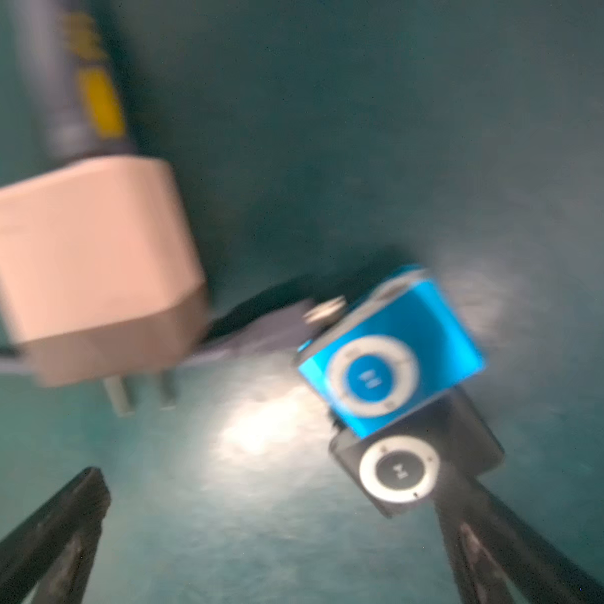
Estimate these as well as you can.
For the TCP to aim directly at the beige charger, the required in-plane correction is 4.2 cm to the left and 5.8 cm up.
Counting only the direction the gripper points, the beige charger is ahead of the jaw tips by 0.8 cm.
